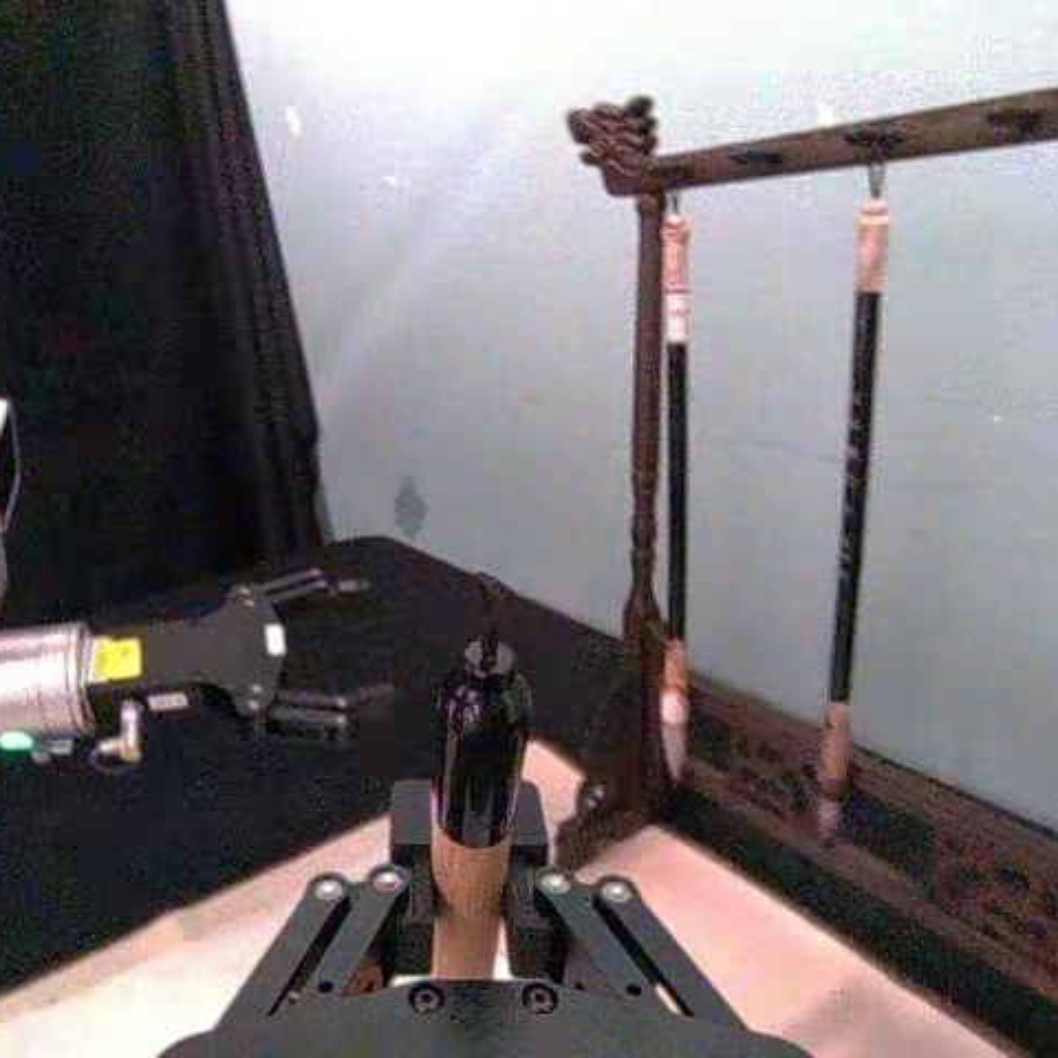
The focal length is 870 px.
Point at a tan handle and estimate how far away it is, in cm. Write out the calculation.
Location: (470, 876)
Edge pixels: (439, 902), (501, 902)
Span in the image = 501 - 439 = 62 px
Physical span ~ 1.2 cm
Distance = focal length * physical span / span in the image = 870 * 1.2 / 62 = 16.8 cm
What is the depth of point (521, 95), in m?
0.63
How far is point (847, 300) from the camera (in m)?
0.47
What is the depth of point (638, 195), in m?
0.37
